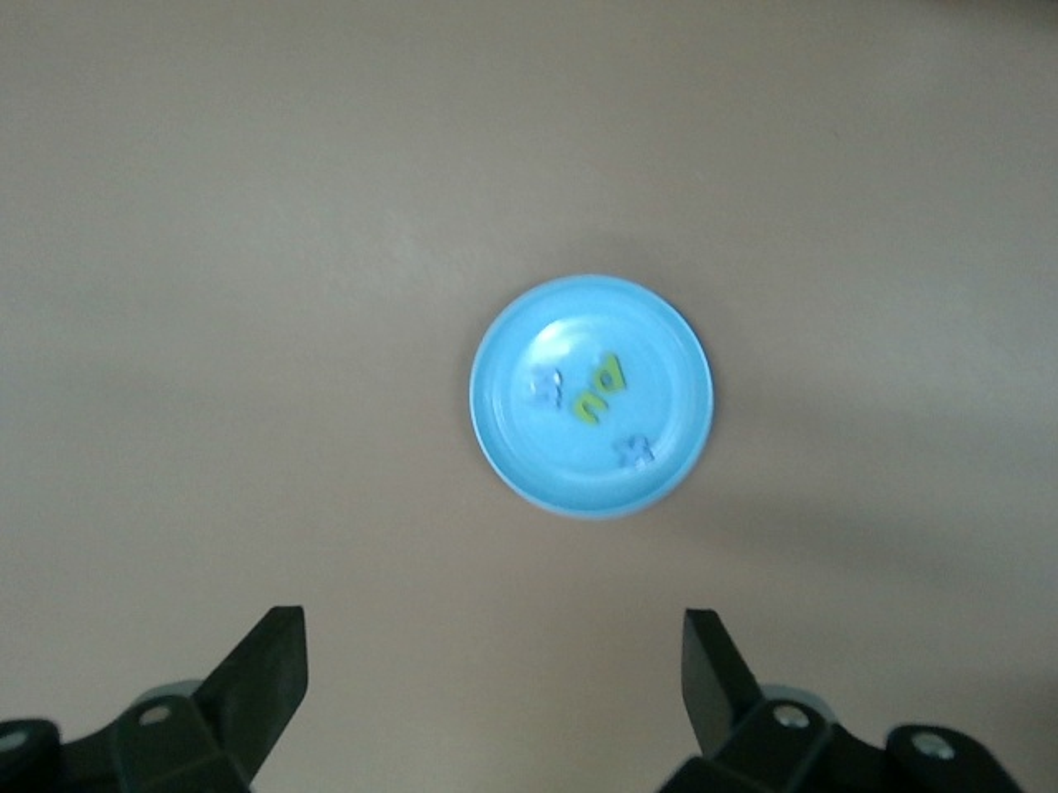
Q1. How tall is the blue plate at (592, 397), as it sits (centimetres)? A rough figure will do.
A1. 2 cm

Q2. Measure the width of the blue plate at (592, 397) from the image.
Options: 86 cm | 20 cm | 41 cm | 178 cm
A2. 20 cm

